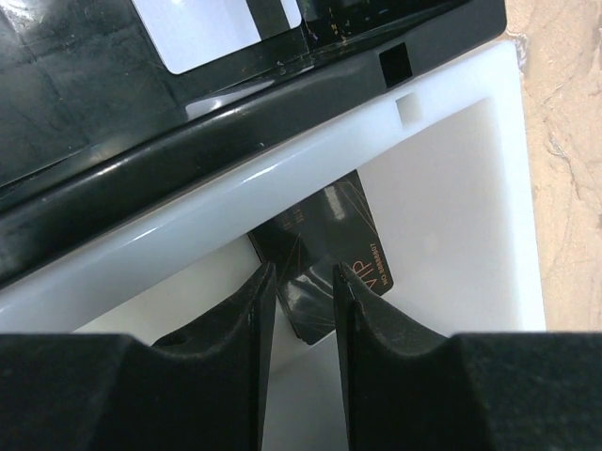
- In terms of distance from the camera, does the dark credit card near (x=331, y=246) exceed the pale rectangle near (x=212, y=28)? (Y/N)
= Y
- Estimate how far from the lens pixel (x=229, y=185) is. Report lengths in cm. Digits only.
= 6.5
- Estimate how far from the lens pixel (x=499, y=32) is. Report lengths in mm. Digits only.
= 85
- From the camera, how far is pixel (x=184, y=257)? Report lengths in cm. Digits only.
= 6.4
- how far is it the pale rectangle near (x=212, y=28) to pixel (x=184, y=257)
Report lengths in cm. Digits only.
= 9.6
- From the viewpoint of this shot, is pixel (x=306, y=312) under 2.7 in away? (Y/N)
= N
